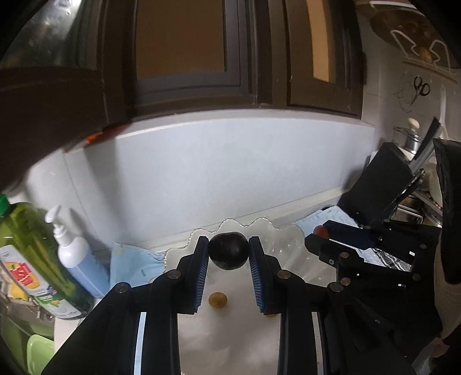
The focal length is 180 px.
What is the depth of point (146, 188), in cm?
24.3
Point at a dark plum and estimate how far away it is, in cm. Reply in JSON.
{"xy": [228, 250], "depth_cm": 10.6}
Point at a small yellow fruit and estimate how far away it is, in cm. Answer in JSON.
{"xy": [217, 299], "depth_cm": 22.8}
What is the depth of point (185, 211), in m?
0.289
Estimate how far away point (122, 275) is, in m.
0.247
